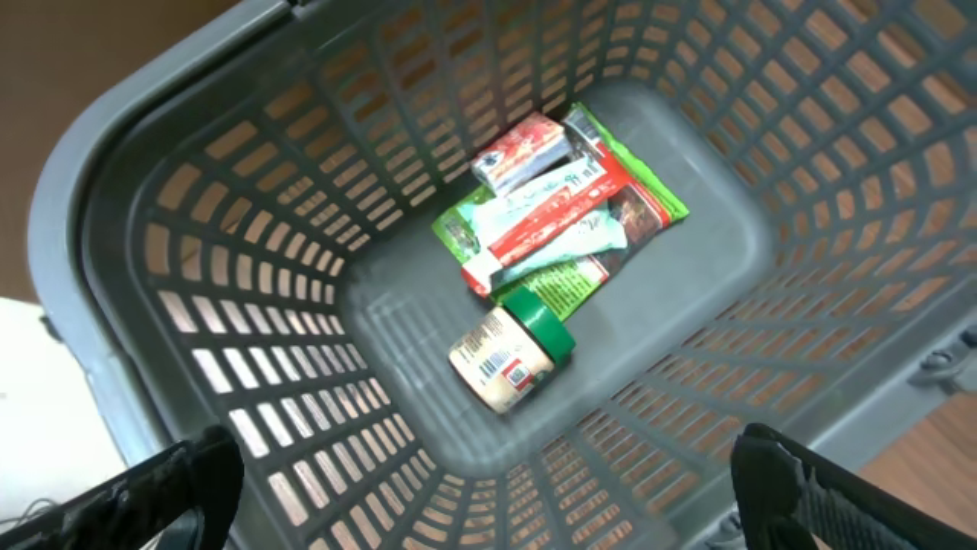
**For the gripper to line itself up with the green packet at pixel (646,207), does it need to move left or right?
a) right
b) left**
a

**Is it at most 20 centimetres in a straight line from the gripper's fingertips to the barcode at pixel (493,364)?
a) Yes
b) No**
b

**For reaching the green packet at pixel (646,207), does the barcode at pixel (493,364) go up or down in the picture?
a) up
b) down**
a

